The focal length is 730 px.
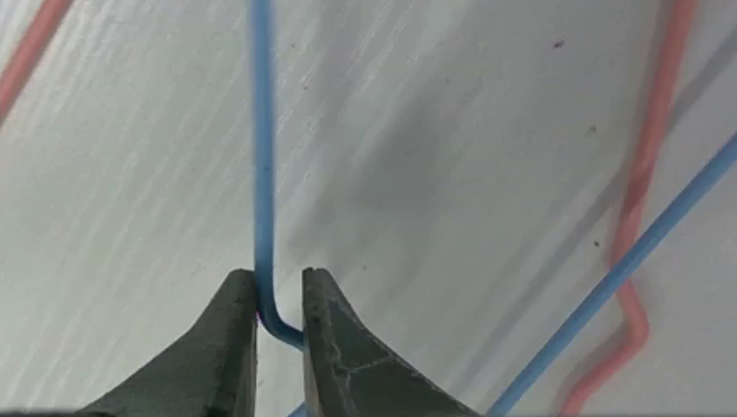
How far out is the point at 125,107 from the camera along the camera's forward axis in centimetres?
15.7

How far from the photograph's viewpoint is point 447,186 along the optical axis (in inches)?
6.57

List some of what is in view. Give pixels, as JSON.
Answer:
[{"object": "blue hanger", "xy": [260, 48]}]

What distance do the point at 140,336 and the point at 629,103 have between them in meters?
0.13

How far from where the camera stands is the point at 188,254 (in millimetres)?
171

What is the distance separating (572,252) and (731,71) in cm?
5.0

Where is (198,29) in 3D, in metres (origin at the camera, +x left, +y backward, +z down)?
(0.036, -0.152, -0.038)

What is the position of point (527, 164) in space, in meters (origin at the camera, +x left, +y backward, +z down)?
(-0.034, -0.166, -0.010)

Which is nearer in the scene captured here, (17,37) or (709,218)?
(17,37)

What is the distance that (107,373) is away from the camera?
7.20 inches

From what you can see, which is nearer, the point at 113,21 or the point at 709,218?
the point at 113,21

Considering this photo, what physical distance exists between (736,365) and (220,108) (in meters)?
0.14

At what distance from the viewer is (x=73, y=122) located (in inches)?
6.22

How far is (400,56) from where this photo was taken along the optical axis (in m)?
0.16

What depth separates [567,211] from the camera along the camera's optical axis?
17.0 centimetres

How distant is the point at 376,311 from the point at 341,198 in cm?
3.1

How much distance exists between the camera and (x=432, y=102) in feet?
0.52
